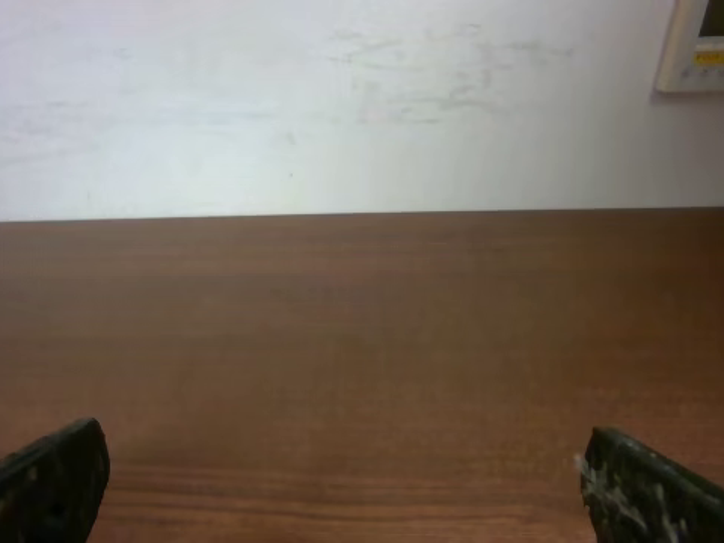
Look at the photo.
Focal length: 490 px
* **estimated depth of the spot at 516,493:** 276 millimeters
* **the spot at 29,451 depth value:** 74 millimeters
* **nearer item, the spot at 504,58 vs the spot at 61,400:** the spot at 61,400
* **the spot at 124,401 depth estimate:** 342 millimeters
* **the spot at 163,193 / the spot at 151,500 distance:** 430 millimeters
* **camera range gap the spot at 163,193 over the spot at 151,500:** 339 millimeters
